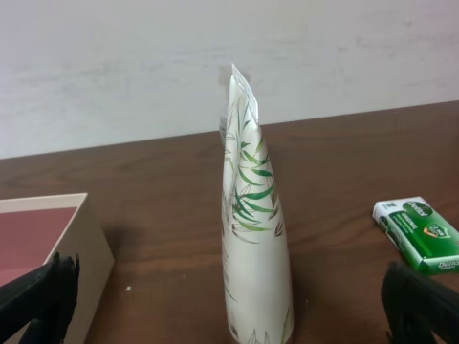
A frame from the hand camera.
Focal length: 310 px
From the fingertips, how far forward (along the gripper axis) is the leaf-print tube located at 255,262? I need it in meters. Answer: I'd say 0.069 m.
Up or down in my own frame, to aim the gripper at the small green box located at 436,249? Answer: Move the gripper down.
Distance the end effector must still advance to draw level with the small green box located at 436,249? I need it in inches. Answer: About 5.9 in along the axis.
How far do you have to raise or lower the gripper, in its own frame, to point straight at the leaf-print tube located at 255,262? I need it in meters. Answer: You'd move 0.051 m down.
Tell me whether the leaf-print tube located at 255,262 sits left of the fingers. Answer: No
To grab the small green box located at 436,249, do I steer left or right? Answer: Right!
